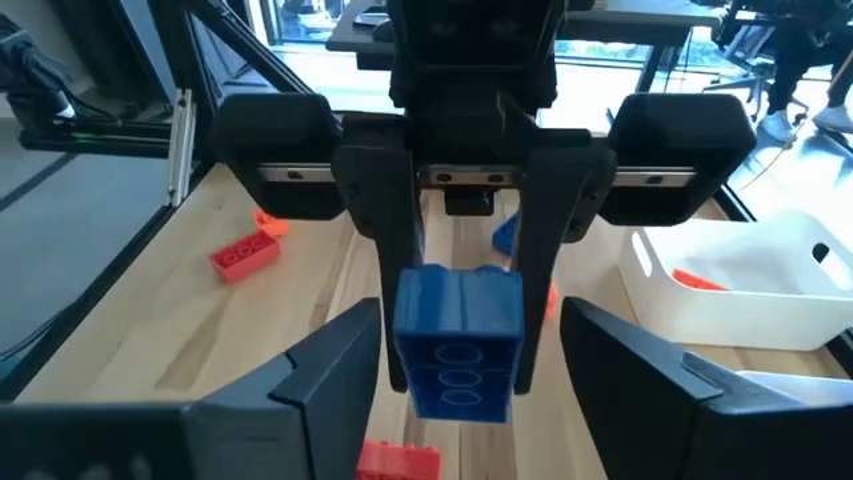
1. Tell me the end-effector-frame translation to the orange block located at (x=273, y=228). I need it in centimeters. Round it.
It's 20 centimeters to the left, 10 centimeters down and 37 centimeters forward.
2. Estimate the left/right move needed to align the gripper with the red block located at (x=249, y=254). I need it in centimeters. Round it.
Looks like 21 centimeters to the left.
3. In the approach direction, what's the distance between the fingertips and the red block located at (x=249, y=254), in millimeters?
Roughly 326 millimeters ahead of the tips.
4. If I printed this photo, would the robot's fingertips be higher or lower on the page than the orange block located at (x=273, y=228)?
In the photo, the robot's fingertips appear lower than the orange block located at (x=273, y=228).
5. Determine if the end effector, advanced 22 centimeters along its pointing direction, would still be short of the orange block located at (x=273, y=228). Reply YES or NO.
YES
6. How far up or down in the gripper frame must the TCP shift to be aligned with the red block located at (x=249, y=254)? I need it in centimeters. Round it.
The TCP, moving up or down in gripper coordinates to center on the red block located at (x=249, y=254), needs to go 12 centimeters down.
